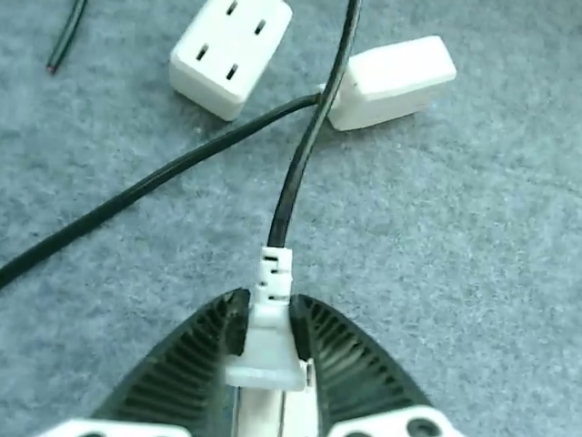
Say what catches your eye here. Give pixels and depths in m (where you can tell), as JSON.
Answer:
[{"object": "black cord", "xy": [305, 155]}, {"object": "white plug", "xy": [265, 360]}, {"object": "outlet block", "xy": [232, 55], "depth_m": 0.144}]

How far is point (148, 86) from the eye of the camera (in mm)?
154

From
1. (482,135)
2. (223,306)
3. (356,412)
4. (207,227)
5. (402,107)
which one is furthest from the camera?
(482,135)

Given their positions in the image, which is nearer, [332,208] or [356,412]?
[356,412]

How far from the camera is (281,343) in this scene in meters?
0.115

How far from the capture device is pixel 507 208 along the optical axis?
0.194 m

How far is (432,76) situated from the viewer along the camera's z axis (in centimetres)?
16.0

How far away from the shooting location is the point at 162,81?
0.511 feet

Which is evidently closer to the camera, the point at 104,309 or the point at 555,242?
the point at 104,309

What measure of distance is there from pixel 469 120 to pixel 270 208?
110 mm

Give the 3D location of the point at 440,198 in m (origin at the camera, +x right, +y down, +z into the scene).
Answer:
(0.062, -0.009, 0.183)

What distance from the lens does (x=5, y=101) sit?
13.8cm

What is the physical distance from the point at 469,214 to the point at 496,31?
10.4 centimetres

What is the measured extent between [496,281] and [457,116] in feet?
0.259

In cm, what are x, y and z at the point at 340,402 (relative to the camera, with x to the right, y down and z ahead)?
(0.8, 3.7, 8.2)

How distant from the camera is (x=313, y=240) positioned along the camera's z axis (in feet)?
0.529

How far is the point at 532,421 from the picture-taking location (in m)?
0.174

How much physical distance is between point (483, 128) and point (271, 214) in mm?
116
